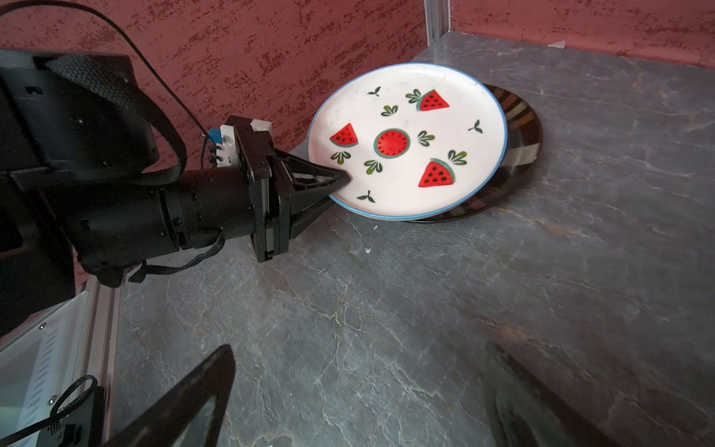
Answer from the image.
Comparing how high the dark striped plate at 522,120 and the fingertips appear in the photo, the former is higher.
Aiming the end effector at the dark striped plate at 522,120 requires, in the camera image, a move up.
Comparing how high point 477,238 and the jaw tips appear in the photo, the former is higher.
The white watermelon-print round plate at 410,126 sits 248 mm from the gripper's fingertips.
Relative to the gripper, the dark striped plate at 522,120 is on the right.
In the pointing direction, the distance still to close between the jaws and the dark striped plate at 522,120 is 232 mm.
